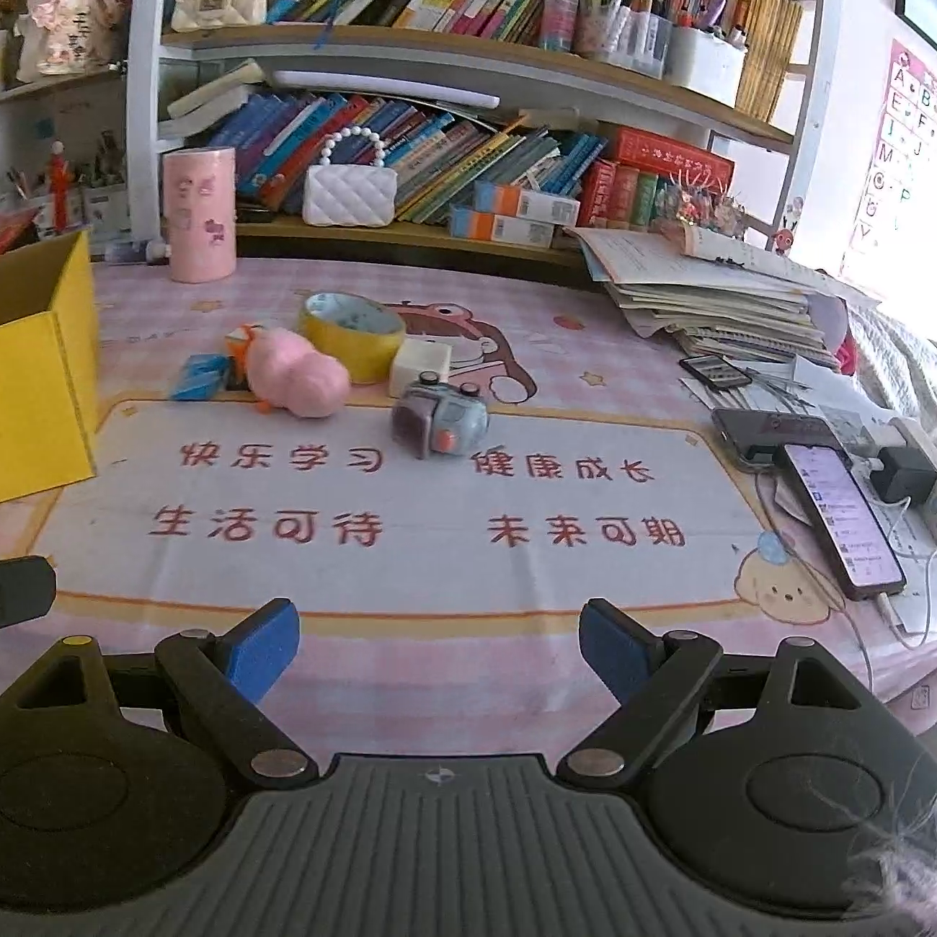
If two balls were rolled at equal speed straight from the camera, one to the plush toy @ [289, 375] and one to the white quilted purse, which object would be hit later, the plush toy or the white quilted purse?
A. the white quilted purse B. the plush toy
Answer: A
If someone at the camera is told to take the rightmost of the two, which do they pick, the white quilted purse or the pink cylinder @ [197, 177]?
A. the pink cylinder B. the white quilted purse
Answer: B
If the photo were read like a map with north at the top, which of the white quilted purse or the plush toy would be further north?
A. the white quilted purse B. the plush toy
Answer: A
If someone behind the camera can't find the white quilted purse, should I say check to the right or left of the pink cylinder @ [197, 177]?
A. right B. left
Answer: A
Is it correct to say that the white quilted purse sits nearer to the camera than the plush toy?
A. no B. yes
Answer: A
